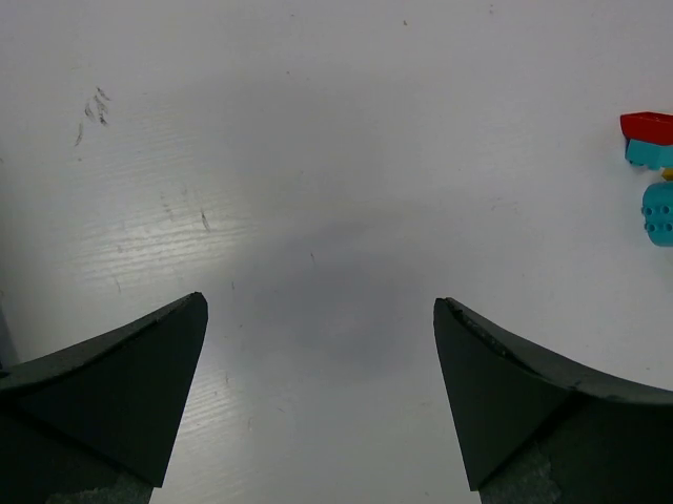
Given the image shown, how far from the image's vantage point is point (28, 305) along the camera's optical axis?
0.28m

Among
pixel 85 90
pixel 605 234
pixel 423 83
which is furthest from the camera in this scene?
pixel 605 234

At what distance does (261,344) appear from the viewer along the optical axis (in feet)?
1.03

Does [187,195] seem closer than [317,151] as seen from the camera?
Yes

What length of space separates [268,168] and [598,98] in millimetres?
311

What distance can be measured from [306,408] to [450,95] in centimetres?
28.2

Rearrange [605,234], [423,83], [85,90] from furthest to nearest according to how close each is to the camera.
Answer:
[605,234] > [423,83] > [85,90]

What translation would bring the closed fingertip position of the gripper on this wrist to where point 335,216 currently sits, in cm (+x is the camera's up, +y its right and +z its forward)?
(4.7, 0.7, 17.4)

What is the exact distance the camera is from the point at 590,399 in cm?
6.1

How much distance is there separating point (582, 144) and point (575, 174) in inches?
1.14

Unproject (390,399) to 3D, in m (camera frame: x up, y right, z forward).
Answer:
(-0.119, 0.046, 0.336)

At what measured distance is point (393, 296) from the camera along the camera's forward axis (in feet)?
1.10

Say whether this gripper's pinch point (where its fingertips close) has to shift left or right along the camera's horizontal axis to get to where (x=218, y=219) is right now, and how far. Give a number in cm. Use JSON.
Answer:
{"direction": "left", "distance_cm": 8.0}

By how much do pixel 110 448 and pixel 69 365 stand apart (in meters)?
0.02

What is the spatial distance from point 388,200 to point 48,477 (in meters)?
0.29

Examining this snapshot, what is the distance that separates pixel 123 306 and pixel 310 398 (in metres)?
0.15

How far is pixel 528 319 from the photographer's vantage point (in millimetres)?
363

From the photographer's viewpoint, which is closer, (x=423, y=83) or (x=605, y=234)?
(x=423, y=83)

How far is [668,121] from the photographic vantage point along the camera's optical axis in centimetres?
34.7

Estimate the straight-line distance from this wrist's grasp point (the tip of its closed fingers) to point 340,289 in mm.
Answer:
177

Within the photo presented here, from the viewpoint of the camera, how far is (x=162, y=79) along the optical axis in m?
0.29

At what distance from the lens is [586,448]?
0.198ft

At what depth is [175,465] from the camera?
11.83 inches

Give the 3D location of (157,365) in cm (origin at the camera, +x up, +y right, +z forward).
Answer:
(-3.0, -4.8, 11.1)

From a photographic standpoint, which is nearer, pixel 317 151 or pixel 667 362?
pixel 317 151

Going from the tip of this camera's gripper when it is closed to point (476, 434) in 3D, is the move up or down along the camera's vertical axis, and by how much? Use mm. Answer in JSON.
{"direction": "down", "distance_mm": 29}

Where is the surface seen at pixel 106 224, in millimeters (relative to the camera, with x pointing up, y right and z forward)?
(21, -161, 287)
